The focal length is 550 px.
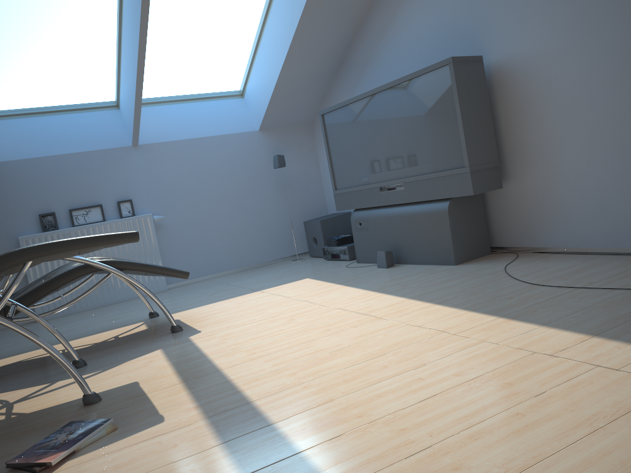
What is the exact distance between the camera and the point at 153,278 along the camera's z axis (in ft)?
17.9

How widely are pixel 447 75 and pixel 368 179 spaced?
1223 mm

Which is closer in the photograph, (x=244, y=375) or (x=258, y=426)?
(x=258, y=426)

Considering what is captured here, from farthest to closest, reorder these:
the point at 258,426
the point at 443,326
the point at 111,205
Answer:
the point at 111,205
the point at 443,326
the point at 258,426

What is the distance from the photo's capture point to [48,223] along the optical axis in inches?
201

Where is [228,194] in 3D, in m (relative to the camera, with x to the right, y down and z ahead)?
(-0.94, -0.45, 5.96)

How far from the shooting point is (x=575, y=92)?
3.39 m

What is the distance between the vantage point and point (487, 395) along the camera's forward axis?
1.70 meters

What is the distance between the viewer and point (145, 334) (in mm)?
3594

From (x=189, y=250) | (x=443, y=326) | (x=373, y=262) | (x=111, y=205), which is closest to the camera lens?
(x=443, y=326)

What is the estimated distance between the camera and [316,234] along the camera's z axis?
587 centimetres

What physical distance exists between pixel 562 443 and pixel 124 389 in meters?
1.85

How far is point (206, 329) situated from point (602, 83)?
281 cm

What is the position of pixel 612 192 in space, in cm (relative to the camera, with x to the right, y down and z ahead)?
(180, -27, 331)

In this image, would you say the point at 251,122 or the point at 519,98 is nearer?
the point at 519,98

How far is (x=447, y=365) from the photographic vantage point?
202 cm

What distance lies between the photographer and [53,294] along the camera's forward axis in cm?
505

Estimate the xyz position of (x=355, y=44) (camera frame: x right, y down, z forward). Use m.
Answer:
(0.39, -1.88, 5.34)

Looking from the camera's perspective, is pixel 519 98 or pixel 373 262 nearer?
pixel 519 98

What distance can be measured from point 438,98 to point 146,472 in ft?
10.3

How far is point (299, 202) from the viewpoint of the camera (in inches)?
250

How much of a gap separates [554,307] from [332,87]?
13.1ft

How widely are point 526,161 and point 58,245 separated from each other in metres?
3.03
